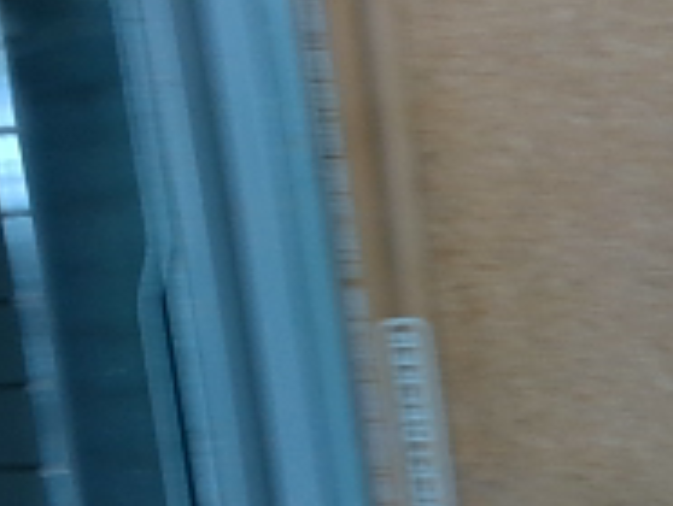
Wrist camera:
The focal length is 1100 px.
The oven near (244,283) appears at a camera distance of 0.277 m.
The image puts the brown table near (624,283) at a depth of 0.295 m.
Given pixel (5,16) and pixel (233,413), the farther one from the lens is pixel (5,16).
The estimated depth of pixel (121,106) from the camera is 0.307 m.
A string stretched from pixel (5,16) to the brown table near (624,283) would measure 0.193 m.
